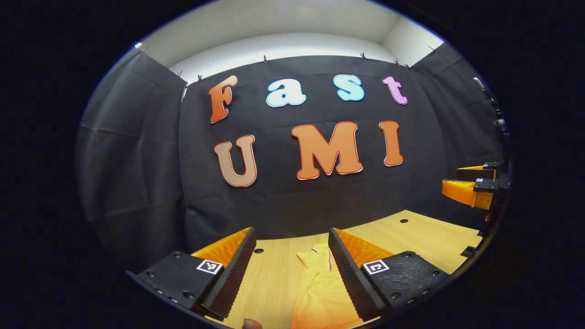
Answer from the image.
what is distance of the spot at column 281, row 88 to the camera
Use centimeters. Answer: 89.3 cm.
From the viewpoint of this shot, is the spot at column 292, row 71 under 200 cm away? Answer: Yes.
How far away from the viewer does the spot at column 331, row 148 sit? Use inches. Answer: Depth: 33.0 in.
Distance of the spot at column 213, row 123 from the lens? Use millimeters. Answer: The spot at column 213, row 123 sits about 904 mm away.
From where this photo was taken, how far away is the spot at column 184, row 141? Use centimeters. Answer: I'd say 89.4 cm.
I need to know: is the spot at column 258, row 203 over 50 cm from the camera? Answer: Yes.
